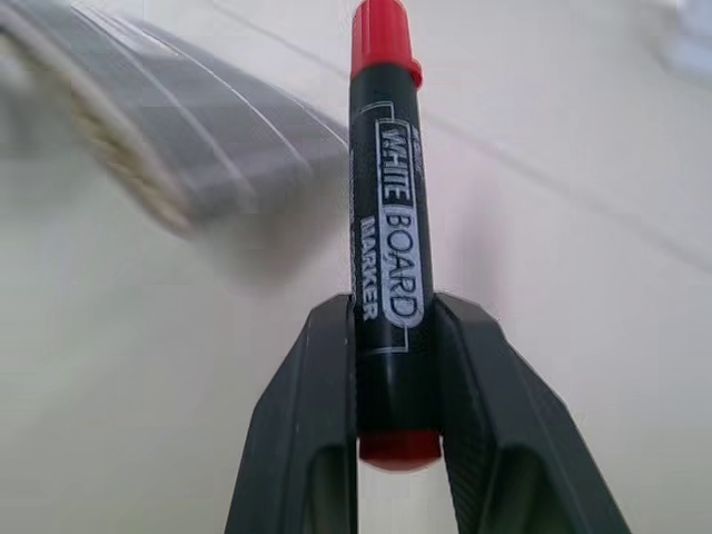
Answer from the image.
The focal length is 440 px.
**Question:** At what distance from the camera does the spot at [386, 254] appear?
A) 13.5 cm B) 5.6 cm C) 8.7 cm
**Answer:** C) 8.7 cm

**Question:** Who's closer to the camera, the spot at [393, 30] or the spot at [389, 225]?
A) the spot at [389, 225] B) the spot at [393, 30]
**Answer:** A) the spot at [389, 225]

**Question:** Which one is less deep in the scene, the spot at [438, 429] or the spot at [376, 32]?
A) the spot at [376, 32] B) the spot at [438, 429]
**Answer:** B) the spot at [438, 429]

